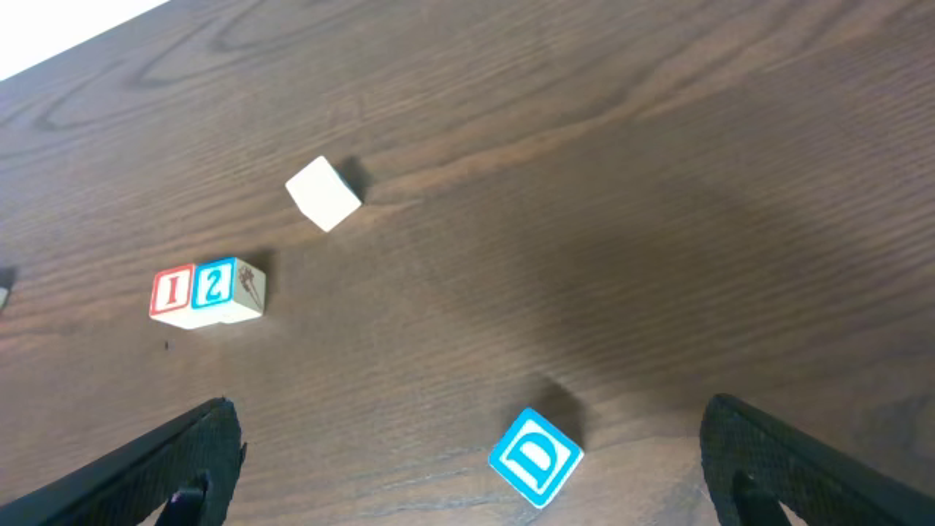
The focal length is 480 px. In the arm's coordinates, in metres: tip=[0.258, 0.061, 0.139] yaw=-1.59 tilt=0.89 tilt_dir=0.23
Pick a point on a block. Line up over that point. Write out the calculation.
Block: pixel (536, 455)
Where the gripper would land: (545, 457)
Gap right in the image ≈ -0.004 m
Gap up in the image ≈ 0.001 m
Image right, in the arm's axes = (cos(yaw), sin(yaw)) = (cos(-1.59), sin(-1.59)) = (-0.019, -1.000)
Image up, in the arm's axes = (-sin(yaw), cos(yaw)) = (1.000, -0.019)
Move = gap right · image right + gap up · image up = -0.004 · (-0.019, -1.000) + 0.001 · (1.000, -0.019) = (0.001, 0.004) m
Goal = tip + move = (0.258, 0.061) + (0.001, 0.004) = (0.259, 0.065) m
Length of the move = √(0.001² + 0.004²) = 0.004 m
Already lined up (within 0.02 m)? 0.004 < 0.02, so yes
